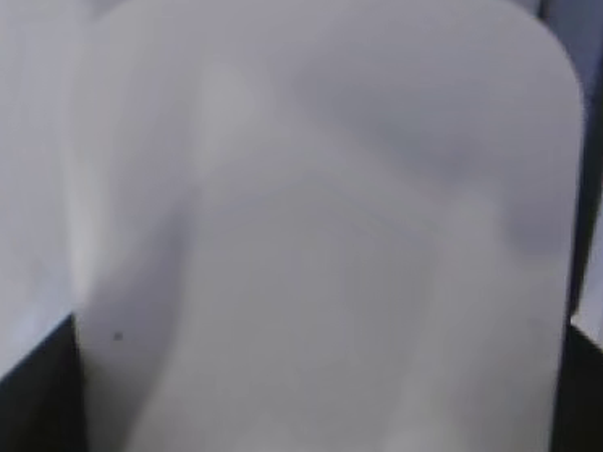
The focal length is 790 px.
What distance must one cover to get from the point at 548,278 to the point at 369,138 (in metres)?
0.028

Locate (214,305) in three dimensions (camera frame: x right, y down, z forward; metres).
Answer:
(-0.011, 0.010, 0.098)

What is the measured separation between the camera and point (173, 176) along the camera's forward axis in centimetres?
9.3

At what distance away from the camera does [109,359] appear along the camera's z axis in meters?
0.101

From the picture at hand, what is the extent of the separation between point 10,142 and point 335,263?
0.054m

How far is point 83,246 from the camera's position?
9.6cm

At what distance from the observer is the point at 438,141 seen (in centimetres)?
9.1

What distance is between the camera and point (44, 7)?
0.108 m

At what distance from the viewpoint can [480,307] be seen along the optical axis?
96 millimetres

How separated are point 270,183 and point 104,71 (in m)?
0.023

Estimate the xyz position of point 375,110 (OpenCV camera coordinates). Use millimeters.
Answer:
(9, -13, 90)

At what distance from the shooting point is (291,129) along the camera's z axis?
91 millimetres

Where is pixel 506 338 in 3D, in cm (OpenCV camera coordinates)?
(2.5, 1.4, 9.7)

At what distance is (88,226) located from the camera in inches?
3.76

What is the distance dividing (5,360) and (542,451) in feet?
0.287

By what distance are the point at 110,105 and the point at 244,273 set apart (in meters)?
0.025

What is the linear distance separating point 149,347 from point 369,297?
1.10 inches

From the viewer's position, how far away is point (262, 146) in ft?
0.301
